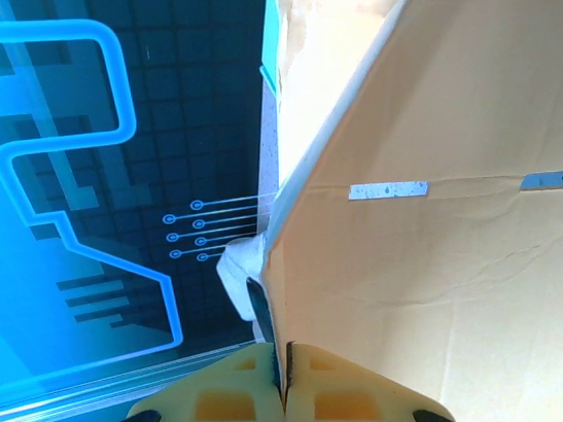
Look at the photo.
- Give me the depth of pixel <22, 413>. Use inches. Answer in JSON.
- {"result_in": 29}
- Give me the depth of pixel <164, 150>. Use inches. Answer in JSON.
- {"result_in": 19}
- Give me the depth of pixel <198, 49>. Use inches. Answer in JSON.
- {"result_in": 16}
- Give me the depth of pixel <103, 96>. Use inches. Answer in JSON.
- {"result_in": 16}
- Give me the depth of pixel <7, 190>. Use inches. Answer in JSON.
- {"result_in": 18}
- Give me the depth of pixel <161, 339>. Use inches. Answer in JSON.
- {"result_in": 29}
